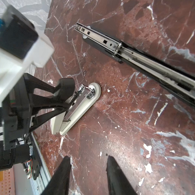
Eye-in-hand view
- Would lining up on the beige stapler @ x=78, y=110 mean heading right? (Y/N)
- N
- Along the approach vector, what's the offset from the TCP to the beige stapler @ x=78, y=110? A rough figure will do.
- 15 centimeters
